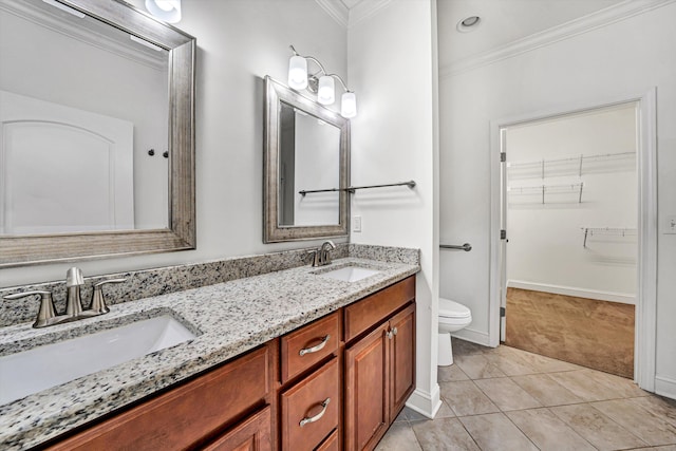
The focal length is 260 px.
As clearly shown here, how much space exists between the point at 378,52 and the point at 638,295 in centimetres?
243

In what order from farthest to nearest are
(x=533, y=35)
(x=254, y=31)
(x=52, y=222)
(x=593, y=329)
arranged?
(x=593, y=329), (x=533, y=35), (x=254, y=31), (x=52, y=222)

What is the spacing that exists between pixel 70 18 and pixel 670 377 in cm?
351

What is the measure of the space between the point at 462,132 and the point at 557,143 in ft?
7.07

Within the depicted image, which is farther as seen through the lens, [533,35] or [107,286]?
[533,35]

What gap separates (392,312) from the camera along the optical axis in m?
1.34

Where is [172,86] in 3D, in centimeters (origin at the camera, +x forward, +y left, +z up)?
(104, 66, 56)

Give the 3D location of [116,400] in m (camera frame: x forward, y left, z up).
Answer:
(0.45, 0.38, -0.30)

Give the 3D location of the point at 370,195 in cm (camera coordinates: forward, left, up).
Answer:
(183, -23, 21)

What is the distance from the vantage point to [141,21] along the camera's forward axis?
37.6 inches

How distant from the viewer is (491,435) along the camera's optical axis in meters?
1.38

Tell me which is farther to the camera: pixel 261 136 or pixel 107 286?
pixel 261 136

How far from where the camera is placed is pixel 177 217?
3.44 feet

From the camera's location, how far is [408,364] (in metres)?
1.49

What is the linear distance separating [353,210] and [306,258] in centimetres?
55

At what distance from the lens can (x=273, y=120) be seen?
1.38m

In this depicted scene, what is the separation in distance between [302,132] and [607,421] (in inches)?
95.3

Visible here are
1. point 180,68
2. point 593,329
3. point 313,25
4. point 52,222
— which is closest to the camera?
point 52,222

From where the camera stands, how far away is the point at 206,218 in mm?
1149

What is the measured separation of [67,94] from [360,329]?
4.31 feet

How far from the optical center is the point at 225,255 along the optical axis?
1.22m

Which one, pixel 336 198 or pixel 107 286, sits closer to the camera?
pixel 107 286

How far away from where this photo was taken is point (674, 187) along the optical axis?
1667 millimetres
